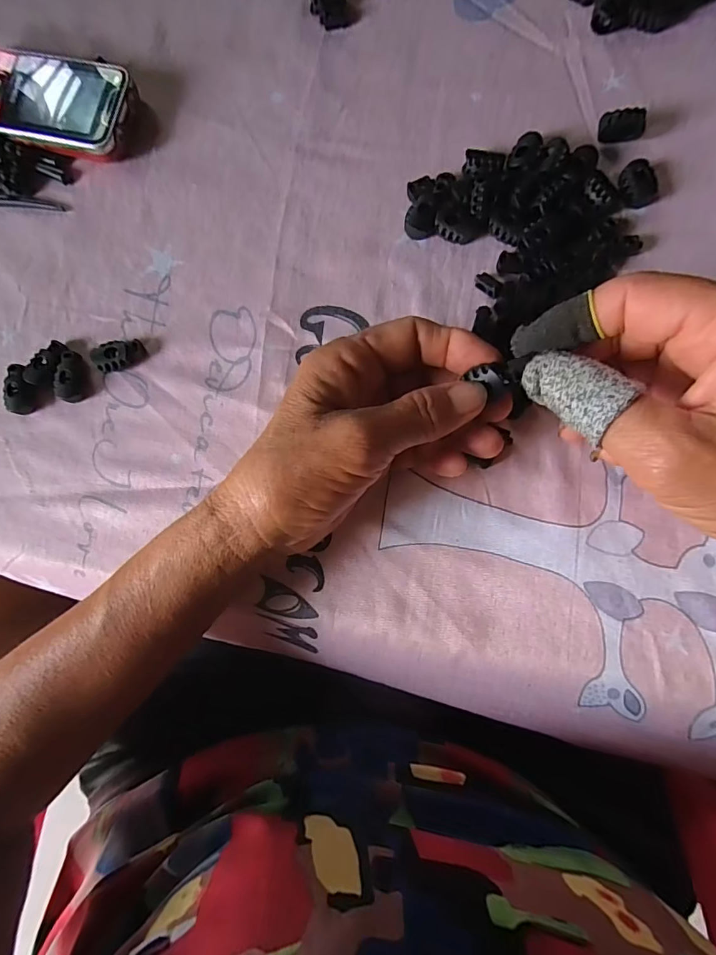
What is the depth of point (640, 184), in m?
0.237
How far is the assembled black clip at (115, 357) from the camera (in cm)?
26.1
